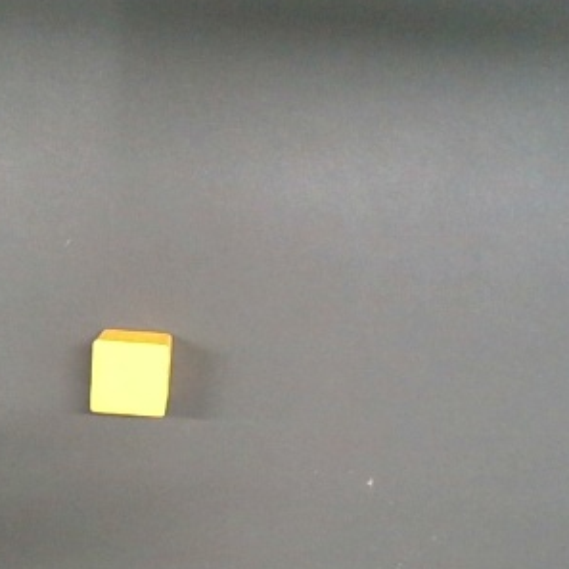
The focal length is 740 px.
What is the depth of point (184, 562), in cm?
58.0
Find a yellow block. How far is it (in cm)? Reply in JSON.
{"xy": [133, 363], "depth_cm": 49.7}
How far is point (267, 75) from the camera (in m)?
0.508
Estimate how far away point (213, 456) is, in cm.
56.3
